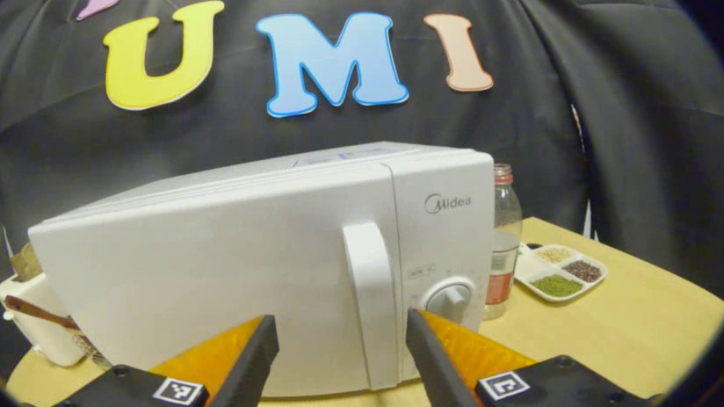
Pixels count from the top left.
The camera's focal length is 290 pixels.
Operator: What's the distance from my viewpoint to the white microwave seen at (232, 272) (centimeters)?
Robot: Its depth is about 16.7cm.
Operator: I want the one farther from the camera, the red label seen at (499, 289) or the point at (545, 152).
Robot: The point at (545, 152) is further away.
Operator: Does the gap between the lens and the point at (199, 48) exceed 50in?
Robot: No.
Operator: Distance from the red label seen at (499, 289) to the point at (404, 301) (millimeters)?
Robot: Roughly 211mm in a straight line.
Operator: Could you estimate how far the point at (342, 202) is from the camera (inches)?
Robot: Roughly 6.6in.
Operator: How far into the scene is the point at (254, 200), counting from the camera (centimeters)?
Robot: It's 15.7cm away.
